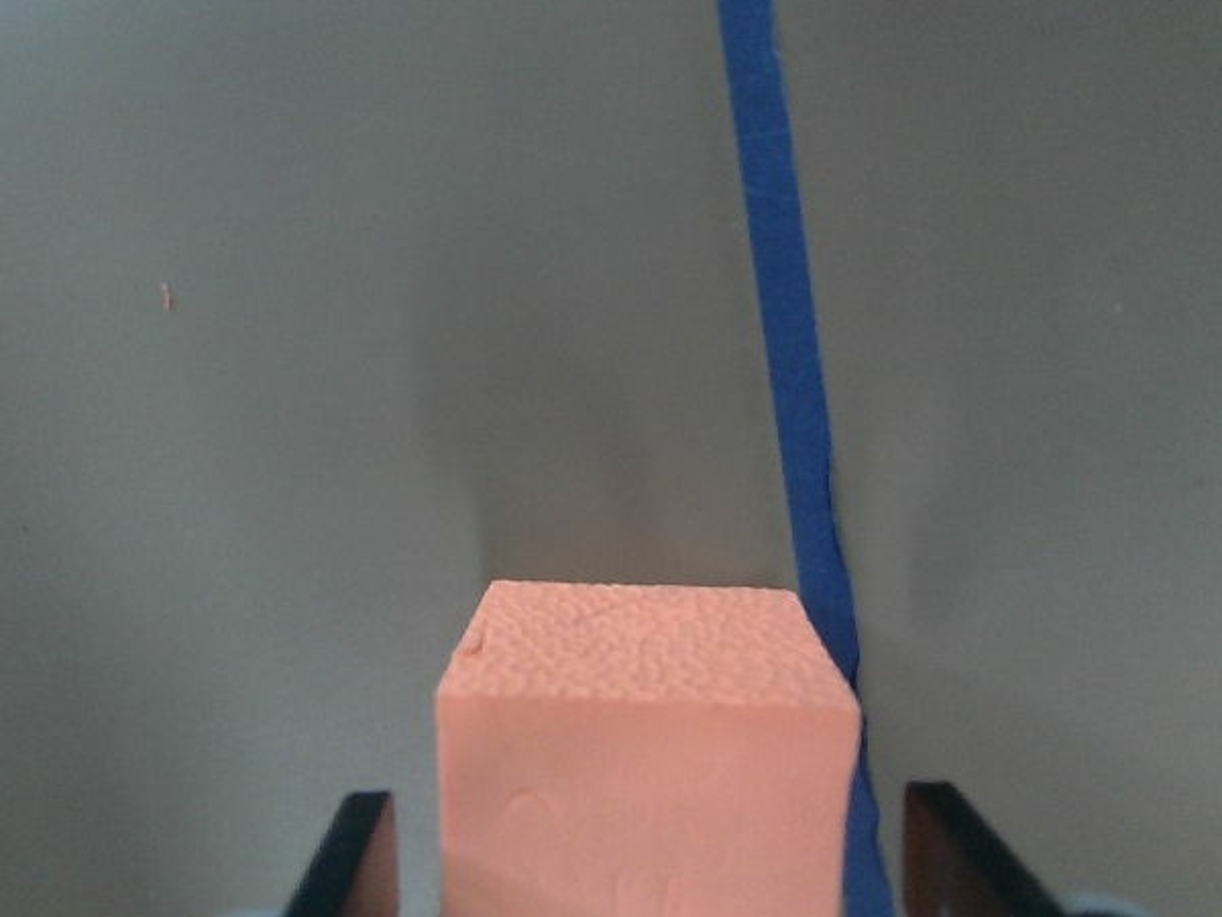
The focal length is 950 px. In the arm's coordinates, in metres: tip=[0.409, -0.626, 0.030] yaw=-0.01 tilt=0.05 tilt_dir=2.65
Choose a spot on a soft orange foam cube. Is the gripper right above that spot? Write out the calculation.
Soft orange foam cube: pixel (648, 740)
Spot straight below the gripper: (644, 818)
Error right in the image ≈ 0.001 m
Error up in the image ≈ 0.026 m
Image right, in the arm's axes = (cos(yaw), sin(yaw)) = (cos(-0.01), sin(-0.01)) = (1.000, -0.010)
Image up, in the arm's axes = (-sin(yaw), cos(yaw)) = (0.010, 1.000)
Move = error right × image right + error up × image up = 0.001 × (1.000, -0.010) + 0.026 × (0.010, 1.000) = (0.001, 0.026) m
New position = tip + move = (0.409, -0.626) + (0.001, 0.026) = (0.410, -0.600) m
Length of the move = √(0.001² + 0.026²) = 0.026 m
Lined up (within 0.02 m)? 0.026 ≥ 0.02, so no
